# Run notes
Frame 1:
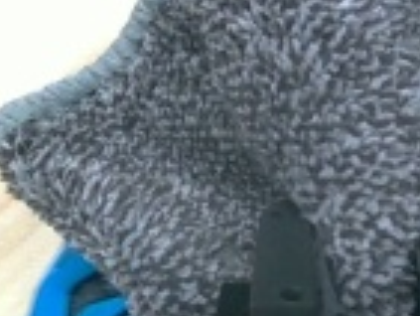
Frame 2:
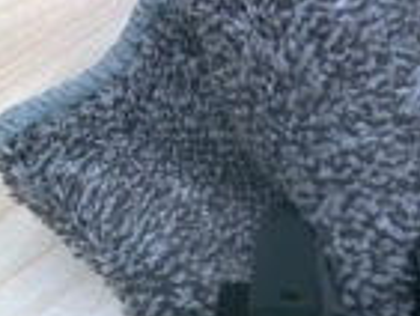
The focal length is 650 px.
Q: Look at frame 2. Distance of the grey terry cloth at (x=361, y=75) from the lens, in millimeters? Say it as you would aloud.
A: eighty-four millimetres
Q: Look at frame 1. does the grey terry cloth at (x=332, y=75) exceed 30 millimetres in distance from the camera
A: yep
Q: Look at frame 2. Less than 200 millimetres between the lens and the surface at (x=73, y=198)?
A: yep
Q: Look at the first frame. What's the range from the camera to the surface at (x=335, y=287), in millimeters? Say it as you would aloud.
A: eighty-three millimetres
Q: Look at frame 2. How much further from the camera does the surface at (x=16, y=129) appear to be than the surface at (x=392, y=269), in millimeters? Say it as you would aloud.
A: twenty-two millimetres
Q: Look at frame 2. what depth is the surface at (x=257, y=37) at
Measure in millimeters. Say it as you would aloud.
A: eighty-seven millimetres
